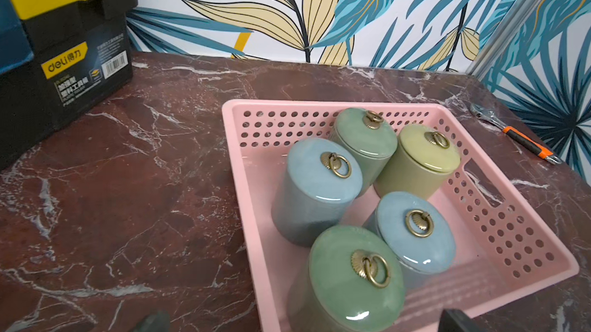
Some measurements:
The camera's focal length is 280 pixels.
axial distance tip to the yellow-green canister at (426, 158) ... 237 millimetres
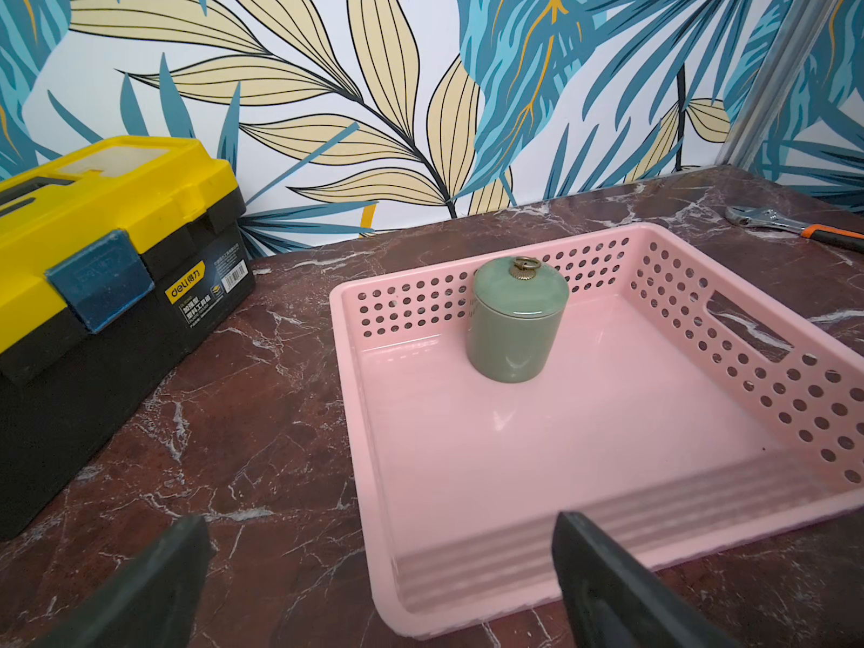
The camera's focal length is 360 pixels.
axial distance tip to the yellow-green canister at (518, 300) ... 212 millimetres
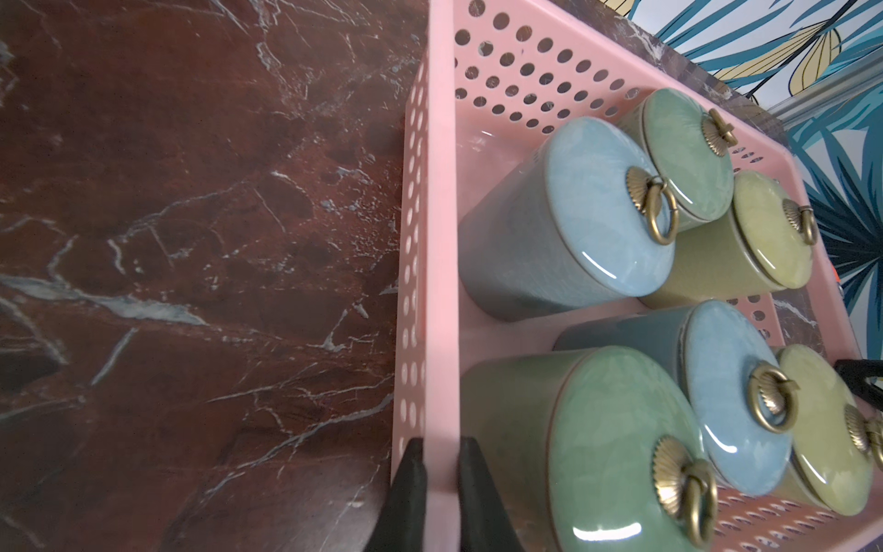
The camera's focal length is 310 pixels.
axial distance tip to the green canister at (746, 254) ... 113 millimetres
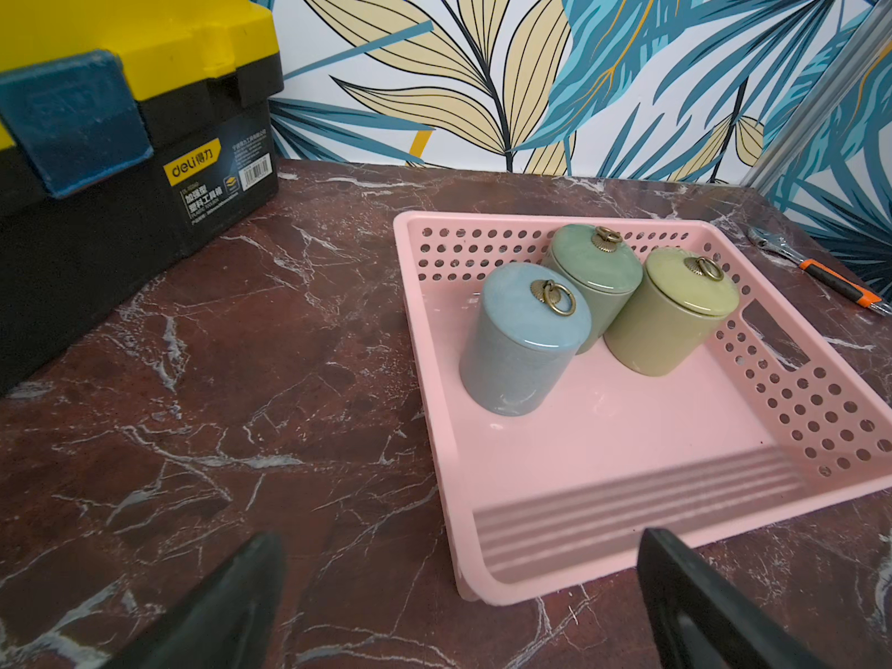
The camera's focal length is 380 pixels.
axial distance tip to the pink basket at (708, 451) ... 181 millimetres
